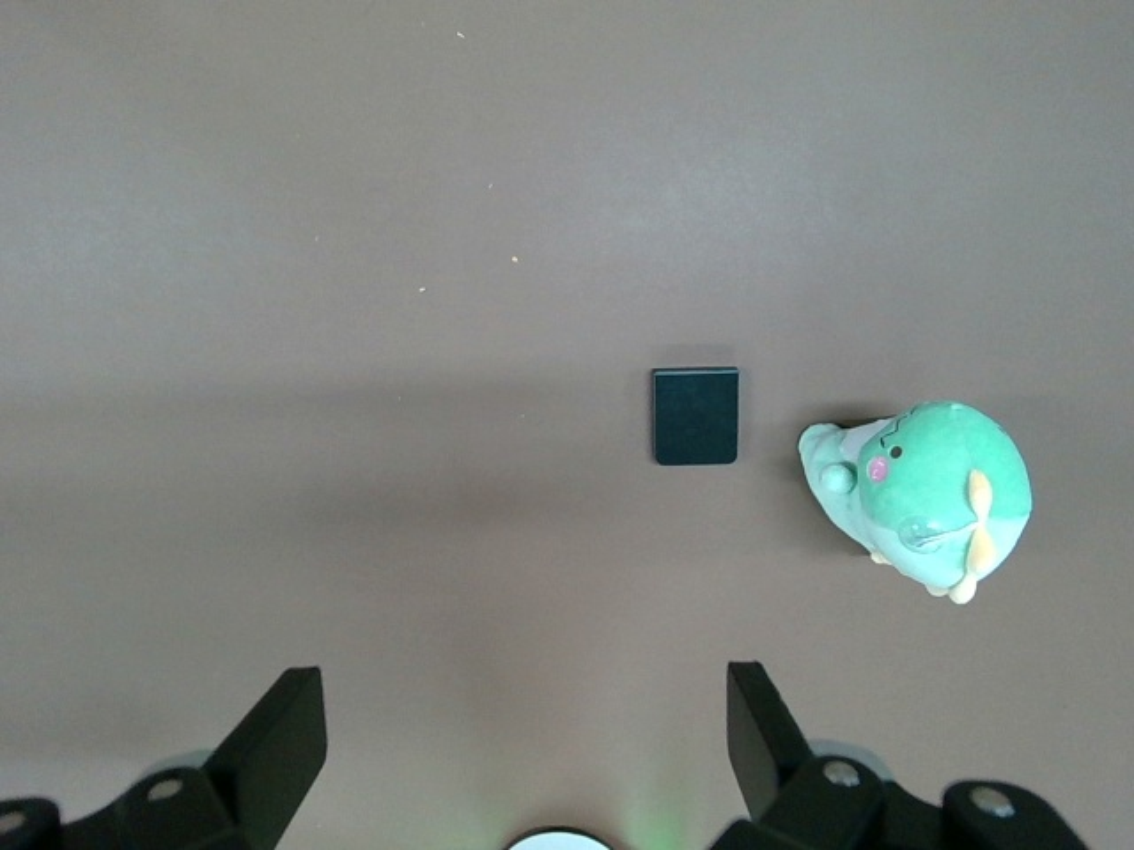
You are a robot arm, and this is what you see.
Need to know the nearer one: the green plush dinosaur or the small black phone. Answer: green plush dinosaur
I'm about to grab the small black phone. How wide is it (m)? Digits only. Answer: 0.074
